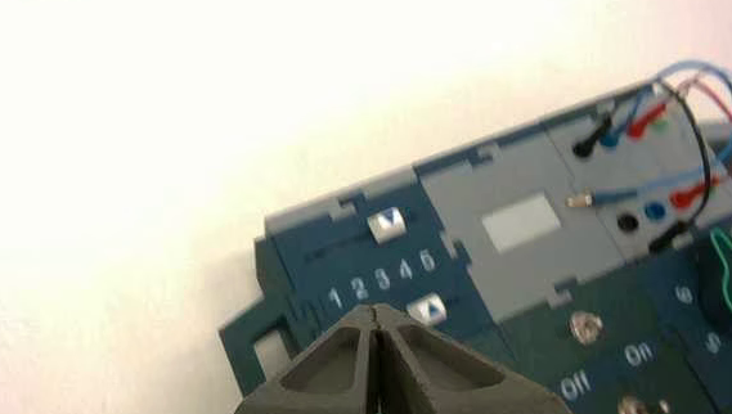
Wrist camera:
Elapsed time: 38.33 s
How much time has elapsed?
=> The elapsed time is 38.33 s.
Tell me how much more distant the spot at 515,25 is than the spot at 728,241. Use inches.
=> 7.2 inches
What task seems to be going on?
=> Manipulating a task board
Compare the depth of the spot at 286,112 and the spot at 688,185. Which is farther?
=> the spot at 286,112
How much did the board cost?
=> I can't tell the board's price from the photo.
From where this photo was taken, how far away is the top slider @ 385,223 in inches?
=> 12.6 inches
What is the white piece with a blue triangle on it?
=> It is a slider knob on the board.
